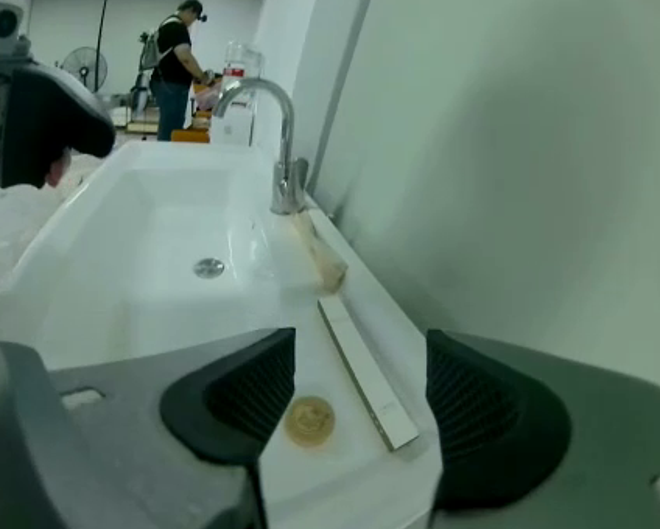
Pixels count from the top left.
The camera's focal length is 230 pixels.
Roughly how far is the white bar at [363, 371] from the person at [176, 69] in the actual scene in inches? 104.9
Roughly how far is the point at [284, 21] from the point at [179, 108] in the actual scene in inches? 70.4
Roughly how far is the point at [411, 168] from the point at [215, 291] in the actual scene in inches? 17.7
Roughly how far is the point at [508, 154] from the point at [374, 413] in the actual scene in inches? 13.6
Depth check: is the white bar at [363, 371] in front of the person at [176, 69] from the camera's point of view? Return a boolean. True
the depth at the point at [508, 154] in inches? 9.4
